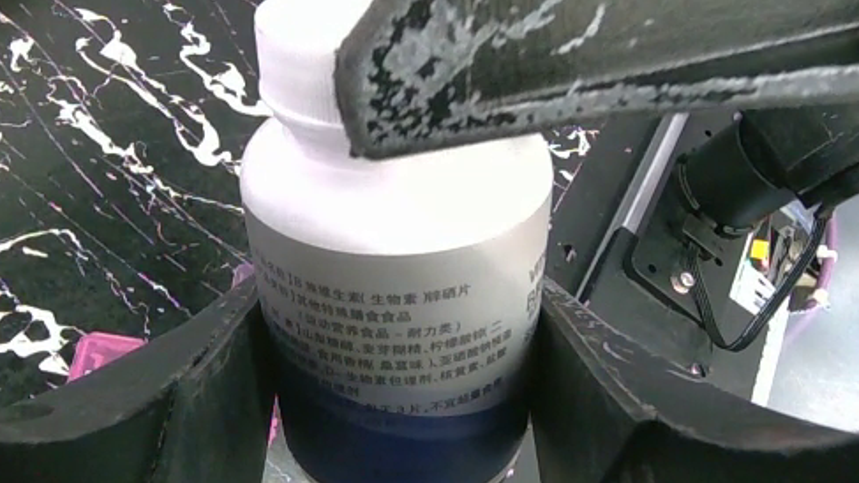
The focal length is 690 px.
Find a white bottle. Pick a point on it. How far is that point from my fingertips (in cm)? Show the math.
Where the fingertips would meet: pixel (401, 289), depth ≈ 14.9 cm
White bottle: pixel (399, 249), depth ≈ 9.1 cm
Ahead = object depth - fingertip depth = 9.1 - 14.9 = -5.8 cm
Right of the fingertips ≈ 0.1 cm
Down from the fingertips ≈ -1.3 cm
Straight-line distance = √(ahead² + right² + down²) = √((-5.8)² + 0.1² + (-1.3)²) = 5.9 cm
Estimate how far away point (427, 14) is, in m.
0.065
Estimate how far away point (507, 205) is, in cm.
9.6
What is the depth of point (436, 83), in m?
0.068
